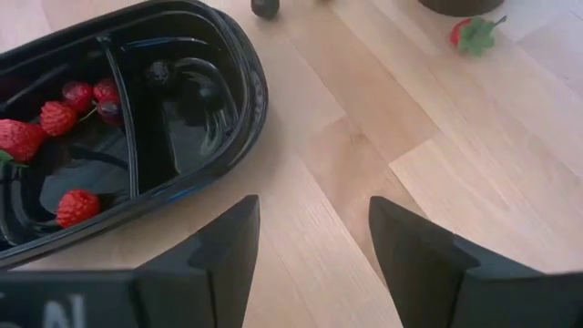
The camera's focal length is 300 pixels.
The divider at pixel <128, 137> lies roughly 5.8 inches from the fingertips.
